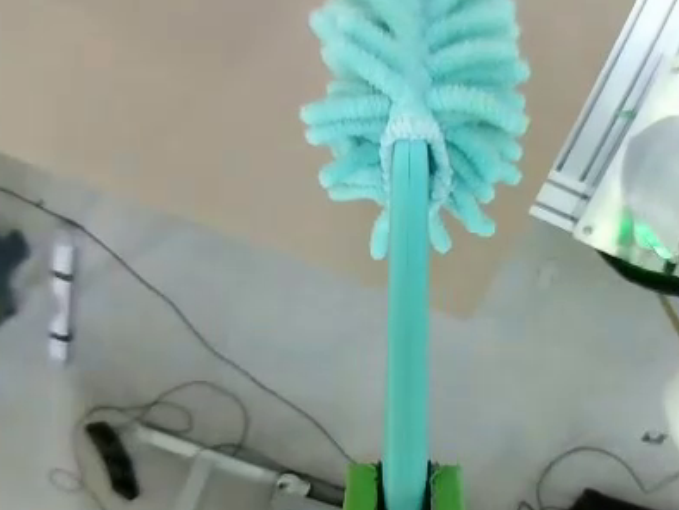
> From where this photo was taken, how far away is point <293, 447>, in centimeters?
about 187.8cm
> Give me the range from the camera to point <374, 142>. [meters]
about 0.176m
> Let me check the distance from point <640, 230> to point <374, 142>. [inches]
about 21.5in
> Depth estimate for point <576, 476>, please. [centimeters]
about 176.3cm
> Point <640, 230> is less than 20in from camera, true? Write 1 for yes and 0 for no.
0
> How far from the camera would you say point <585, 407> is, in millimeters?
about 1654mm
